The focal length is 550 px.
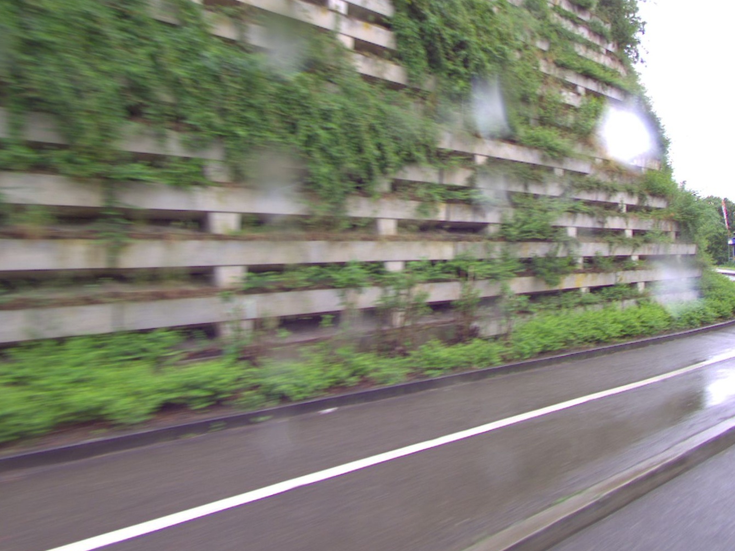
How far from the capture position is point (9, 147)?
505 cm

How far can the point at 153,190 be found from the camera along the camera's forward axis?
5834mm

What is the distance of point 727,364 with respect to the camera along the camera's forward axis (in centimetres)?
728

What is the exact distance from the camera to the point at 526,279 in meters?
9.27

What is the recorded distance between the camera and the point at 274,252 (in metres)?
6.53

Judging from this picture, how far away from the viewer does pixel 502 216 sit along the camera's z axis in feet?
30.4

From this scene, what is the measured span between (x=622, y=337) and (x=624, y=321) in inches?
26.6

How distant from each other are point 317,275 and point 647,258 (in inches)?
328

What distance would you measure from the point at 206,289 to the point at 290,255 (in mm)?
1072

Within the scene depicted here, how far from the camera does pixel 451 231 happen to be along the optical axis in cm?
880

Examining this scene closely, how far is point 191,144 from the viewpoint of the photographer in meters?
6.21

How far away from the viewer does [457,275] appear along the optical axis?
827cm

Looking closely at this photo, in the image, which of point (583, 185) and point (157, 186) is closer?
point (157, 186)

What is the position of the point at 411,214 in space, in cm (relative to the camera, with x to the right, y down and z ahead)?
(65, -86, 799)

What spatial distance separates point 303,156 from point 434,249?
2.39 m

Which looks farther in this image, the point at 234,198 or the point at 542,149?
the point at 542,149

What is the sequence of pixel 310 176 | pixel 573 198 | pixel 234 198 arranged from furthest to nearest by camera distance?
pixel 573 198 > pixel 310 176 > pixel 234 198

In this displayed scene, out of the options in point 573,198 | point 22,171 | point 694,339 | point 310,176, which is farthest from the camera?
point 573,198

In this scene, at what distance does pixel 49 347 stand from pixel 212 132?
8.88 ft

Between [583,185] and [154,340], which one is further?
[583,185]

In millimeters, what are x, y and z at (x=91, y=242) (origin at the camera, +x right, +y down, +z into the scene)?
(-2593, -304, 5344)

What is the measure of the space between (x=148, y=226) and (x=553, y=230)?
24.7 feet

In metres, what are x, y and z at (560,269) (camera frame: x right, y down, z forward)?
(3.45, -0.10, 9.49)
